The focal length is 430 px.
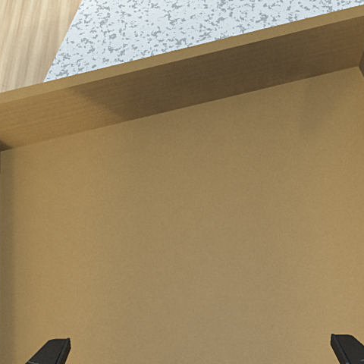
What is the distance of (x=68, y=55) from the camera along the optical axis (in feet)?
0.986

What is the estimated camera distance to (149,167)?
0.249 metres

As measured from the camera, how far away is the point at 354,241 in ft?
0.702

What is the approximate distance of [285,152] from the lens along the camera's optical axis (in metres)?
0.241

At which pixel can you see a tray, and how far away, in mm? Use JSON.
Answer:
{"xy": [199, 204], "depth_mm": 235}

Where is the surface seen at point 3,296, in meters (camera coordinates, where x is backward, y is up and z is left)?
(-0.228, -0.061, 0.094)

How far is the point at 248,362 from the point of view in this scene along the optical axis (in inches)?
7.77

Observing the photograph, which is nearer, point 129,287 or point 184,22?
point 129,287

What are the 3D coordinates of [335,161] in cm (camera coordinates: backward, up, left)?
(-23.4, 1.1, -8.4)

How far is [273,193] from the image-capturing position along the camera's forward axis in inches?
9.11

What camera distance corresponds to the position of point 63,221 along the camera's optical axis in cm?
24.2

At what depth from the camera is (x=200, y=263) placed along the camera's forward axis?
221 mm

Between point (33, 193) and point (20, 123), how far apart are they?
4.1cm

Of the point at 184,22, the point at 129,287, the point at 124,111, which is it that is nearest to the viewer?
the point at 129,287

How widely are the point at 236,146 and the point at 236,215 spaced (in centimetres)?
4.2

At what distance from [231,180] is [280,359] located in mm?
94

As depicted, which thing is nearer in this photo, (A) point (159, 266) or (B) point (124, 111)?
(A) point (159, 266)

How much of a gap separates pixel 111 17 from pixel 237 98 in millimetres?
119
